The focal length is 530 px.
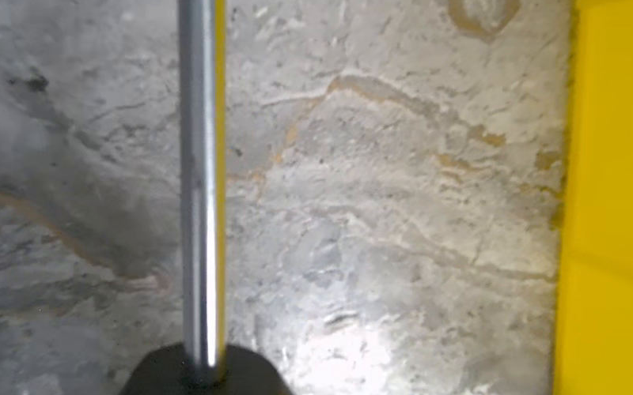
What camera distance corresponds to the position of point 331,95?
113mm

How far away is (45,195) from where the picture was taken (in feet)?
0.331

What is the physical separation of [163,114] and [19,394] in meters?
0.066

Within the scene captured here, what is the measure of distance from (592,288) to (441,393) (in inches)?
1.48

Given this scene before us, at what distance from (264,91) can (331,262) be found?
0.121ft

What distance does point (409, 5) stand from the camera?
0.378 feet

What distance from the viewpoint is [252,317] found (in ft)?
0.377

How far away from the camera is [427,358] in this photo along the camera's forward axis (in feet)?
0.414

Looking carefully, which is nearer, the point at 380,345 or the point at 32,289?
the point at 32,289

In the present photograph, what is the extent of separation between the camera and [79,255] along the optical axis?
4.09 inches

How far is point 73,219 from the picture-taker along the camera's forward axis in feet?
0.337

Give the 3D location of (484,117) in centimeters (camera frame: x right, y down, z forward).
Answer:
(3.4, -1.5, 12.2)

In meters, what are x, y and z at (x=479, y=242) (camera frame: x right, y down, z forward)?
(0.035, 0.010, 0.126)

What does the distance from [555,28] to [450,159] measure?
31 mm

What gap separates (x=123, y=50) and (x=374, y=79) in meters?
0.051

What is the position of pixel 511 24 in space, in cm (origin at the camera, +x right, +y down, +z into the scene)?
(3.8, -3.2, 12.1)

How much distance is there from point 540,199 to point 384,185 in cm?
3.5

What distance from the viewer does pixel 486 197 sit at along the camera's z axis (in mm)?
125

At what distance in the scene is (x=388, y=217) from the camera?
0.393 ft
